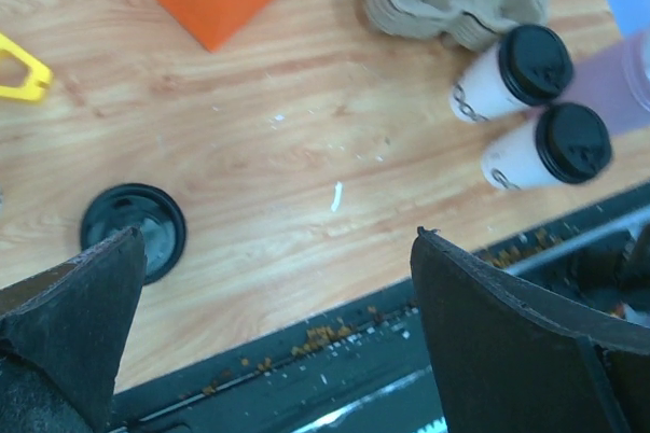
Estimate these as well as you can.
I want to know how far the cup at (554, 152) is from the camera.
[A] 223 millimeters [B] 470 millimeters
[B] 470 millimeters
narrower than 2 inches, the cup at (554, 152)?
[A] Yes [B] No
[B] No
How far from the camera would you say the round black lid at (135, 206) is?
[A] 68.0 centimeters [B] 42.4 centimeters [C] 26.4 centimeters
[B] 42.4 centimeters
